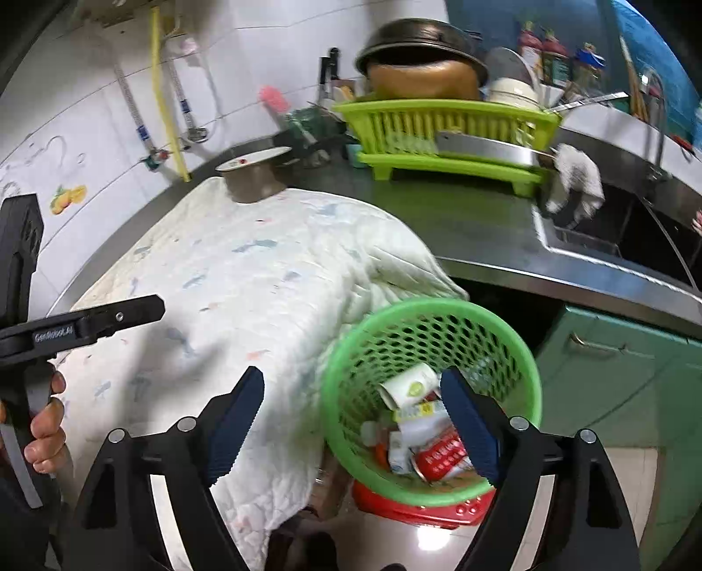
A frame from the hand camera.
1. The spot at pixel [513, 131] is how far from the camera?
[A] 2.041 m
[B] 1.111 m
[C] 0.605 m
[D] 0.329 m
D
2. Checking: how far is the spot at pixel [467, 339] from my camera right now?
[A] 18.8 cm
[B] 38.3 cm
B
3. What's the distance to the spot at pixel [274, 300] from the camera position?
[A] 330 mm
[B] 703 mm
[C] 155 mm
A
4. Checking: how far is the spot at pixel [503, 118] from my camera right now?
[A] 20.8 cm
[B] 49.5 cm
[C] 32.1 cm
C
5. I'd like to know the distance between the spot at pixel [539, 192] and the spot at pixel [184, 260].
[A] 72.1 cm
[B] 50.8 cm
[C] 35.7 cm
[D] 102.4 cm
A
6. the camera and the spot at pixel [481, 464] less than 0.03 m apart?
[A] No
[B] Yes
A
